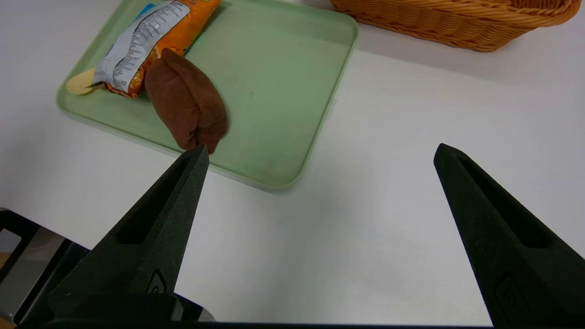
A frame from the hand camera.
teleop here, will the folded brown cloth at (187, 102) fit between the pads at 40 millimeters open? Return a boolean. False
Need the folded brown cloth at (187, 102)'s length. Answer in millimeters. 126
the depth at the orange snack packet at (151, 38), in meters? 0.379
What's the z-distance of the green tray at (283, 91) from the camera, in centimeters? 38.9
